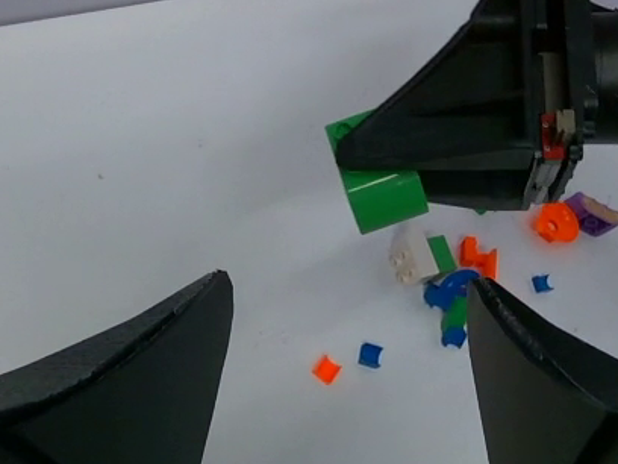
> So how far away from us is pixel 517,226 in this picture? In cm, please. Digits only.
57.8
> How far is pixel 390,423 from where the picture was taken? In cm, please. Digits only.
45.3
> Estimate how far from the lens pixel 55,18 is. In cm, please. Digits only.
49.7
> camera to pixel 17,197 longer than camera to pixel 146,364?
Yep
